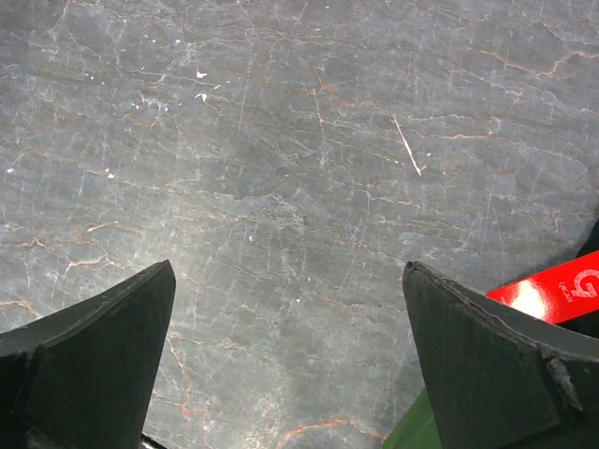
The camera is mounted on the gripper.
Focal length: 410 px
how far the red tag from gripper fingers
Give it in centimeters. 35.8 cm
